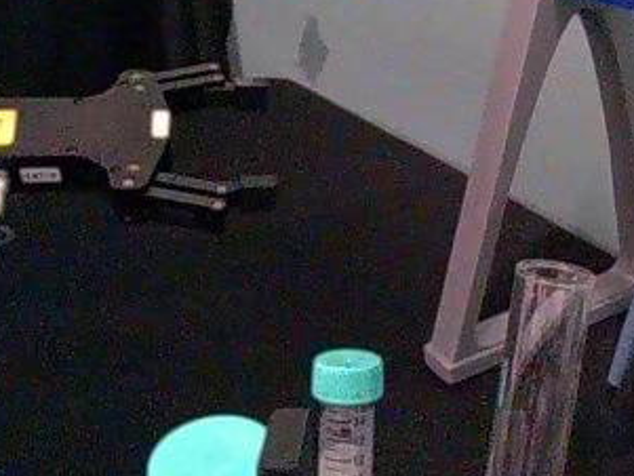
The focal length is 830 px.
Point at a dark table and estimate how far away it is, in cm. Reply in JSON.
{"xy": [24, 363], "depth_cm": 44.9}
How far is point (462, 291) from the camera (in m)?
0.437
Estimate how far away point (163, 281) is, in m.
0.531
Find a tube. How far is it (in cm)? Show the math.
Location: (523, 434)
Endpoints: (492, 429), (570, 441)
Span in pixels = sqrt((570 - 492)**2 + (441 - 429)**2) = 79 px
Physical span ~ 1.8 cm
Depth = focal length * physical span / span in pixels = 830 * 1.8 / 79 = 18.9 cm
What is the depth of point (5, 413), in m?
0.411
